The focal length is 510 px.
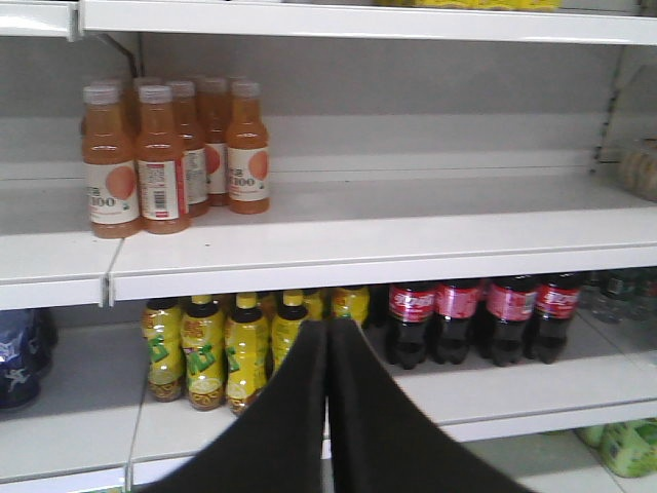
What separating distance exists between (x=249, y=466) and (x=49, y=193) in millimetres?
898

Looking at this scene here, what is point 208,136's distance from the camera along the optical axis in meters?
0.779

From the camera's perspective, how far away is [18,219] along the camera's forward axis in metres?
0.744

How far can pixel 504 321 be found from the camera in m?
0.905

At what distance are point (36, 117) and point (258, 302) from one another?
477mm

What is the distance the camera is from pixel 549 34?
1.898 ft

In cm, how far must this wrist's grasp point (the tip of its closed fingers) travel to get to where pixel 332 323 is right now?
1.4

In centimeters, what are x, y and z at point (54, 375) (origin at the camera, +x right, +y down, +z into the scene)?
(-46.8, 24.9, 88.2)

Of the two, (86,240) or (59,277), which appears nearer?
(59,277)

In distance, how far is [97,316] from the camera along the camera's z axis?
1009 millimetres

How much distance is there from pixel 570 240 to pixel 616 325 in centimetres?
46.9

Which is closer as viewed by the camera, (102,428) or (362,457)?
(362,457)

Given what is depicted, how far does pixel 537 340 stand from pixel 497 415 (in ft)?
0.593

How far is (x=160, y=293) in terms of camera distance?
2.033 feet

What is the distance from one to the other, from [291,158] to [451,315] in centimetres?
40.7

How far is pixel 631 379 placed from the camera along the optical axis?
932 millimetres

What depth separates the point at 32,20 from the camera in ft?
1.567

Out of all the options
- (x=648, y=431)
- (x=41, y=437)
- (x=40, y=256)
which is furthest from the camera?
(x=648, y=431)

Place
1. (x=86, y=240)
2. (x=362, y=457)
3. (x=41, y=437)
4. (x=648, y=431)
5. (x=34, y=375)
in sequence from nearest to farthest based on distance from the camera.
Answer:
(x=362, y=457) < (x=86, y=240) < (x=41, y=437) < (x=34, y=375) < (x=648, y=431)

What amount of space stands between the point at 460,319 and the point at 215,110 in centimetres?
54.4

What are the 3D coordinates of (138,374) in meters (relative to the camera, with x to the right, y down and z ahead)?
(-0.330, 0.250, 0.892)

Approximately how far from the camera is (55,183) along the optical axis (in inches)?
34.36

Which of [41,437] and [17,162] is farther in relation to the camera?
[17,162]

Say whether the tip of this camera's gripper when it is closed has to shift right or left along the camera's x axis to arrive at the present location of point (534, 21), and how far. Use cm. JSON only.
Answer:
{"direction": "right", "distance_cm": 23.1}

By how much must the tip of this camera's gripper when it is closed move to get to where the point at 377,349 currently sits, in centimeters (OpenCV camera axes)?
(9.5, 19.6, 84.8)

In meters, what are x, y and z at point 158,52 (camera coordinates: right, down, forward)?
(-0.277, -0.293, 0.840)

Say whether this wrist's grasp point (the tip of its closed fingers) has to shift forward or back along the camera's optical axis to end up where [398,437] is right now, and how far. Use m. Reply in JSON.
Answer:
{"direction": "back", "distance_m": 0.049}
